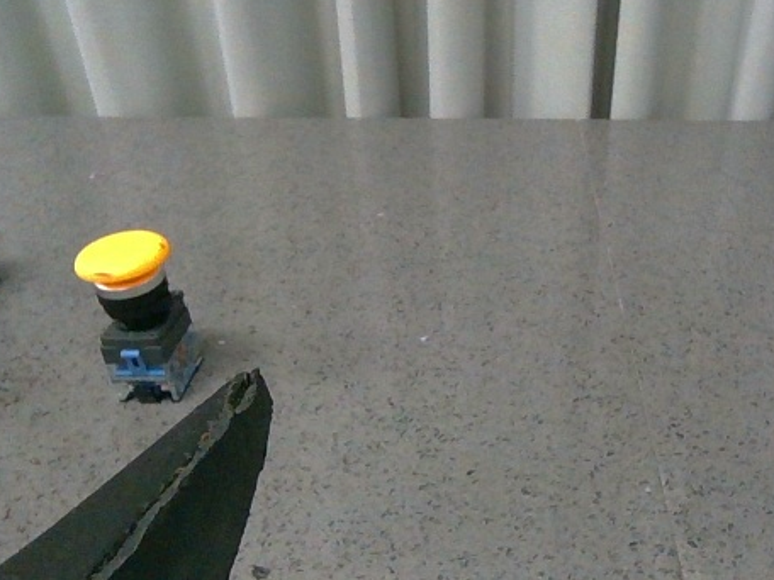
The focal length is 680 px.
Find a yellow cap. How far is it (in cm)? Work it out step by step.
Pixel: (124, 258)
Edges: (77, 258), (167, 258)
Apparent span = 167 - 77 = 90 px
True span ~ 3.8 cm
Distance from the camera = focal length * true span / apparent span = 680 * 3.8 / 90 = 28.7 cm
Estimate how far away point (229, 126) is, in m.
0.649
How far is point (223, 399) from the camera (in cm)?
8.8
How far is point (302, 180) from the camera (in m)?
0.543
